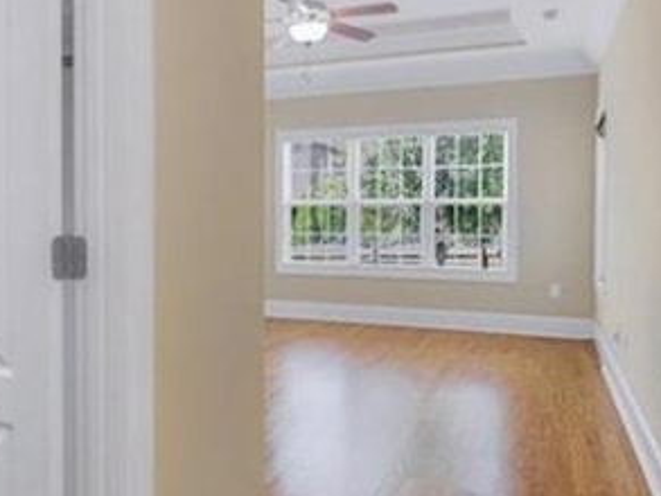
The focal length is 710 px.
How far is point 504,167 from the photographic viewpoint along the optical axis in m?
7.33

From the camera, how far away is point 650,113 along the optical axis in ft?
11.6

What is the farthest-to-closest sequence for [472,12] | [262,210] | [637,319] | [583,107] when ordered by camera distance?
[583,107]
[472,12]
[637,319]
[262,210]

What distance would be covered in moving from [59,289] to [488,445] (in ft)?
9.56

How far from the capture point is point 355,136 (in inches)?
305

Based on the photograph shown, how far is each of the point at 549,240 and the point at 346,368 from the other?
270 centimetres

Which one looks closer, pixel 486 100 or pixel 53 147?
pixel 53 147

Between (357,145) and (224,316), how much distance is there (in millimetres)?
6121

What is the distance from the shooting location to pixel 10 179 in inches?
55.1

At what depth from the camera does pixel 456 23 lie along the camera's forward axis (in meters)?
6.12

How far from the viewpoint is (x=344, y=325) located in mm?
7487

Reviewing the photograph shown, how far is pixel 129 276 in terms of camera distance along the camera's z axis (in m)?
1.40

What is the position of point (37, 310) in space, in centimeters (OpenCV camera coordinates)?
(-59, 13, 136)

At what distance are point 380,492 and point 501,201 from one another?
15.4 feet

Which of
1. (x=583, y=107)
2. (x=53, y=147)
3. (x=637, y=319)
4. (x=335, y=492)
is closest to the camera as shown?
(x=53, y=147)

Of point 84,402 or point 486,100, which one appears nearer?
point 84,402

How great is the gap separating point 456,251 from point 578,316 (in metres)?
1.25

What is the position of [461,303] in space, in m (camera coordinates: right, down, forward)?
(1.25, 0.54, 7.41)

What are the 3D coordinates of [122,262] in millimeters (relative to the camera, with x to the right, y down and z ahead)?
(-419, 30, 1391)

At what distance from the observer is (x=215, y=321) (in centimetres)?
179

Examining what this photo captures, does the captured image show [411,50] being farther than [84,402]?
Yes

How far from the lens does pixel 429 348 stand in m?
6.38

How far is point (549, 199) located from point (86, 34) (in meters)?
6.30
